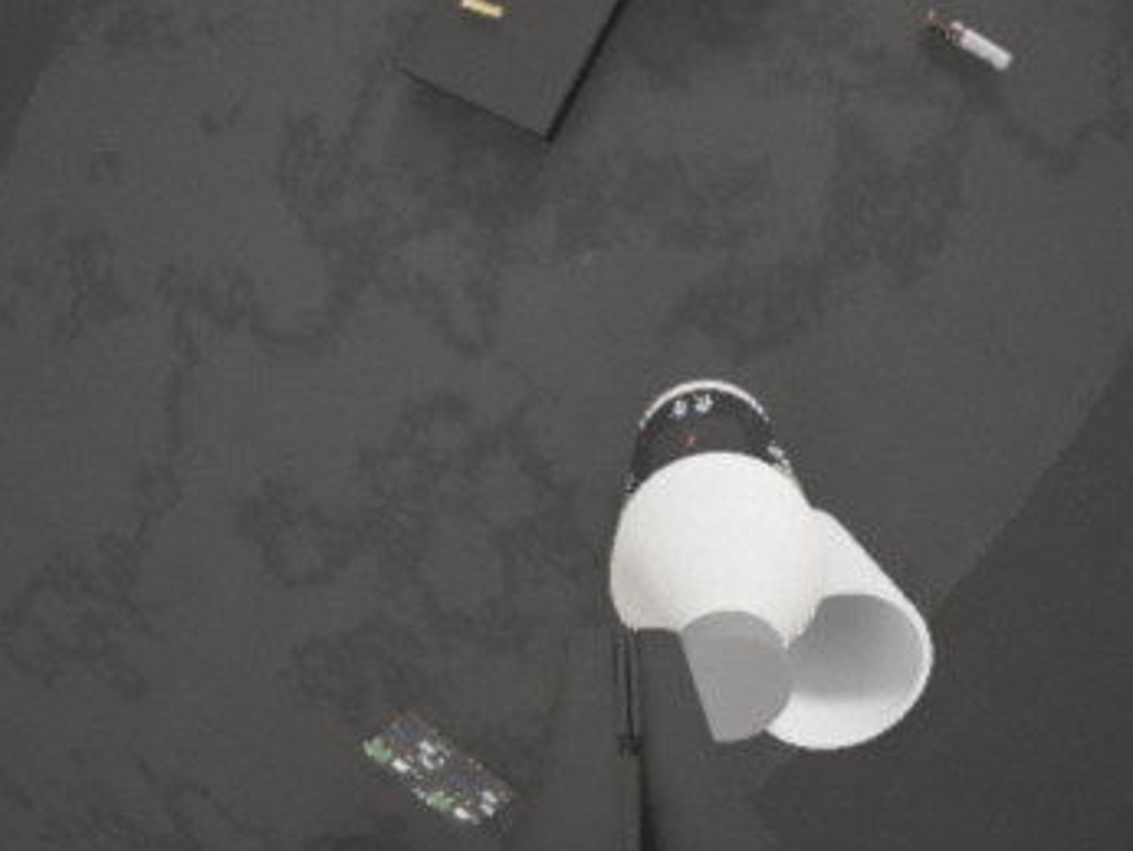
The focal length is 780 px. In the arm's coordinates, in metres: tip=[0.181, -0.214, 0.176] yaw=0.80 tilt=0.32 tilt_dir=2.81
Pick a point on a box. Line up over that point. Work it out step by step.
Box: at (540, 21)
Going straight down, the gripper lands at: (663, 347)
Error right in the image: about -0.061 m
Error up in the image: about 0.149 m
Image right, in the arm's axes = (cos(yaw), sin(yaw)) = (cos(0.80), sin(0.80)) = (0.697, 0.717)
Image up, in the arm's axes = (-sin(yaw), cos(yaw)) = (-0.717, 0.697)
Move = error right * image right + error up * image up = -0.061 * (0.697, 0.717) + 0.149 * (-0.717, 0.697) = (-0.149, 0.060) m
New position = tip + move = (0.181, -0.214) + (-0.149, 0.060) = (0.032, -0.154) m
Length of the move = sqrt((-0.149)^2 + 0.060^2) = 0.161 m
Lined up before the move (within 0.02 m)? 0.161 >= 0.02, so no
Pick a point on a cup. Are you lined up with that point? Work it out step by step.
Cup: at (852, 652)
Going straight down, the gripper lands at: (663, 347)
Error right in the image: about 0.098 m
Error up in the image: about -0.121 m
Image right, in the arm's axes = (cos(yaw), sin(yaw)) = (cos(0.80), sin(0.80)) = (0.697, 0.717)
Image up, in the arm's axes = (-sin(yaw), cos(yaw)) = (-0.717, 0.697)
Move = error right * image right + error up * image up = 0.098 * (0.697, 0.717) + (-0.121) * (-0.717, 0.697) = (0.155, -0.014) m
New position = tip + move = (0.181, -0.214) + (0.155, -0.014) = (0.336, -0.228) m
Length of the move = sqrt(0.155^2 + (-0.014)^2) = 0.156 m
Lined up (within 0.02 m)? 0.156 >= 0.02, so no
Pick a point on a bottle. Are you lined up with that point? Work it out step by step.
Bottle: at (720, 550)
Going straight down, the gripper lands at: (663, 347)
Error right in the image: about 0.022 m
Error up in the image: about -0.028 m
Image right, in the arm's axes = (cos(yaw), sin(yaw)) = (cos(0.80), sin(0.80)) = (0.697, 0.717)
Image up, in the arm's axes = (-sin(yaw), cos(yaw)) = (-0.717, 0.697)
Move = error right * image right + error up * image up = 0.022 * (0.697, 0.717) + (-0.028) * (-0.717, 0.697) = (0.035, -0.004) m
New position = tip + move = (0.181, -0.214) + (0.035, -0.004) = (0.216, -0.218) m
Length of the move = sqrt(0.035^2 + (-0.004)^2) = 0.035 m
Lined up (within 0.02 m)? 0.035 >= 0.02, so no
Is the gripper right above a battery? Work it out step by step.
Battery: at (967, 41)
Going straight down, the gripper lands at: (663, 347)
Error right in the image: about 0.141 m
Error up in the image: about 0.159 m
Image right, in the arm's axes = (cos(yaw), sin(yaw)) = (cos(0.80), sin(0.80)) = (0.697, 0.717)
Image up, in the arm's axes = (-sin(yaw), cos(yaw)) = (-0.717, 0.697)
Move = error right * image right + error up * image up = 0.141 * (0.697, 0.717) + 0.159 * (-0.717, 0.697) = (-0.016, 0.212) m
New position = tip + move = (0.181, -0.214) + (-0.016, 0.212) = (0.165, -0.002) m
Length of the move = sqrt((-0.016)^2 + 0.212^2) = 0.213 m
Lined up (within 0.02 m)? 0.213 >= 0.02, so no
